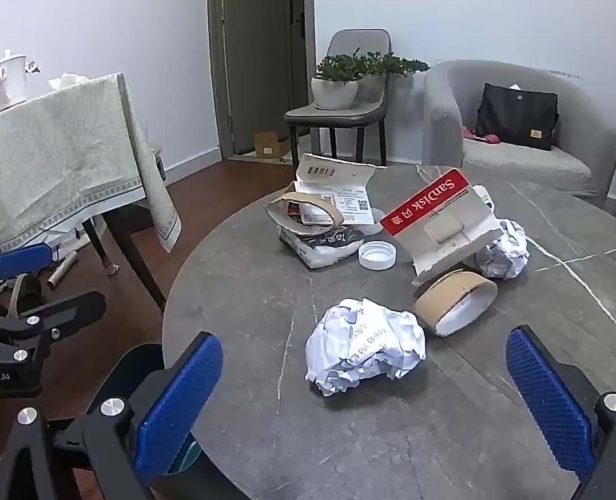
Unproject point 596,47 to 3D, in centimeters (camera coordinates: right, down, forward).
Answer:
(125.9, -91.0, 96.9)

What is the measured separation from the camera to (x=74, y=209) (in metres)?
0.62

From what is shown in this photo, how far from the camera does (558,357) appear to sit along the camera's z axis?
0.17 m

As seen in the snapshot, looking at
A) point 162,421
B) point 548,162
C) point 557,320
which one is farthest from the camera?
point 548,162

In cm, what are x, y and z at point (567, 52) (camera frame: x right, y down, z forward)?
(113.5, -89.2, 107.0)

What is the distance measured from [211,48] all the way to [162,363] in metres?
2.29

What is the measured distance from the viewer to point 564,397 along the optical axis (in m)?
0.06

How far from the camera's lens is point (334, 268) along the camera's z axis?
11.33 inches

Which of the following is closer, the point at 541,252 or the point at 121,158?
the point at 541,252

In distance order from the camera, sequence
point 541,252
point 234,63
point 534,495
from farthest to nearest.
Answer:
1. point 234,63
2. point 541,252
3. point 534,495

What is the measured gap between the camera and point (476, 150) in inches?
41.02

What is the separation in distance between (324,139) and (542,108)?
1269 millimetres

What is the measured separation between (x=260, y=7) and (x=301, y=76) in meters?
0.72

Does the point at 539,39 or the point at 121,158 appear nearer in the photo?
the point at 121,158

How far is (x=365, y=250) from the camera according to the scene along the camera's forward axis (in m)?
0.29

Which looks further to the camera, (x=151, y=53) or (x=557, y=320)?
(x=151, y=53)

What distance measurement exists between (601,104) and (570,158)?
0.53 m

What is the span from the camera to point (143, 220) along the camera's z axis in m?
1.63

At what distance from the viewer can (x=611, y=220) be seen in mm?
300

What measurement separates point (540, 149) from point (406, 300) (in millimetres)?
1205

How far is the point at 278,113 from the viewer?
2.72m

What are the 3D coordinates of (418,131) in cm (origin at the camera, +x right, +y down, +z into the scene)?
(56.5, -61.8, 168.2)

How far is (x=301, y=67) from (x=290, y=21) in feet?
1.38
